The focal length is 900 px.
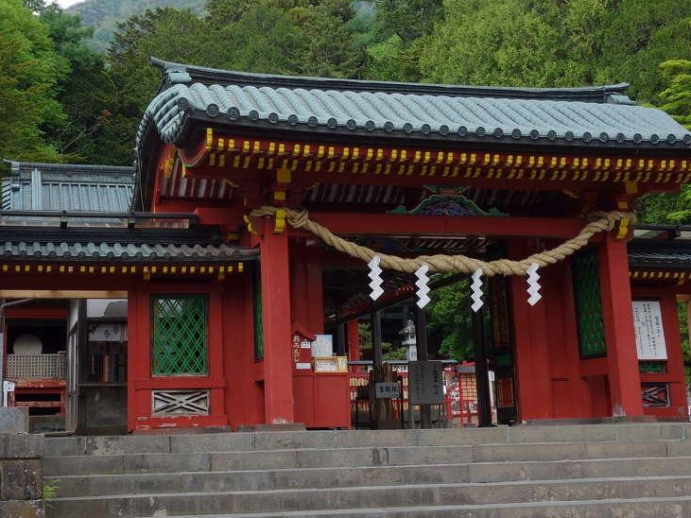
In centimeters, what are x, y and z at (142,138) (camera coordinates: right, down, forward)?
(-313, -186, 1360)

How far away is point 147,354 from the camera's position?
12.4 meters

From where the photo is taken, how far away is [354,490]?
811cm

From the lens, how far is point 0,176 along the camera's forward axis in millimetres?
25889

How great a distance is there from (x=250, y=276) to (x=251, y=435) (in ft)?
13.0

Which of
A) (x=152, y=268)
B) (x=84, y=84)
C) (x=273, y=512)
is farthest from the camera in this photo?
(x=84, y=84)

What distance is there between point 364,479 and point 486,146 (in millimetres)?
4928

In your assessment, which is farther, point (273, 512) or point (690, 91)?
point (690, 91)

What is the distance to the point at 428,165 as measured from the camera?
11.8 meters

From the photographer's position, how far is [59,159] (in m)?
32.6

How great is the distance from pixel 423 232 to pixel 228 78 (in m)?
3.60

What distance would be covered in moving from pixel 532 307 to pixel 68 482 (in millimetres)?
8340

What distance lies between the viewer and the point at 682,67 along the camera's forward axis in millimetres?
25614

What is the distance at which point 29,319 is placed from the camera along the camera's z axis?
2173 centimetres

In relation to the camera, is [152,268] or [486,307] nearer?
[152,268]

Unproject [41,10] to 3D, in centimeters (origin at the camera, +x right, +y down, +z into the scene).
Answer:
(-1412, -1155, 4029)

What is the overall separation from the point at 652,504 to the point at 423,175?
5085 millimetres

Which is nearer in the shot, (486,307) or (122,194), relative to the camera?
(486,307)

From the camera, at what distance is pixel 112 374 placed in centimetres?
1802

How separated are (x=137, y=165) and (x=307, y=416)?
5091 millimetres

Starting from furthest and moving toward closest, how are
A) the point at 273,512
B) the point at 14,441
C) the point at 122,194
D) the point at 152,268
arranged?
the point at 122,194 → the point at 152,268 → the point at 273,512 → the point at 14,441

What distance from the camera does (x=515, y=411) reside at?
45.5 feet

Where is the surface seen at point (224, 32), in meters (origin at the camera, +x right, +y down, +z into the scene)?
(-5.20, -9.74, 38.18)
